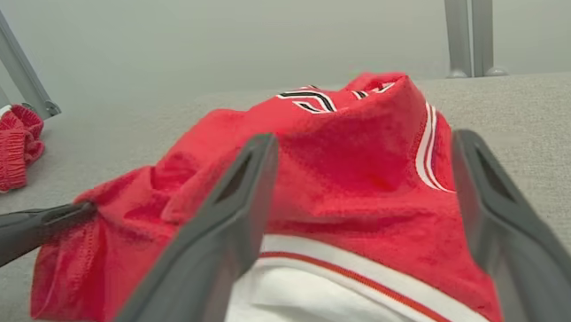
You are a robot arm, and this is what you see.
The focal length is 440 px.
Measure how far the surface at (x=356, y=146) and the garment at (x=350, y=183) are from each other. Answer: 2.0 cm
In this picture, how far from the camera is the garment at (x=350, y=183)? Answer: 23.5 cm
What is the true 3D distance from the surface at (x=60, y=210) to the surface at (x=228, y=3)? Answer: 60.8 cm
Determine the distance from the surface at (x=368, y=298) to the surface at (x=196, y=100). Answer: 39.8 cm
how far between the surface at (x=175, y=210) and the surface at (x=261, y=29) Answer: 63.5 cm
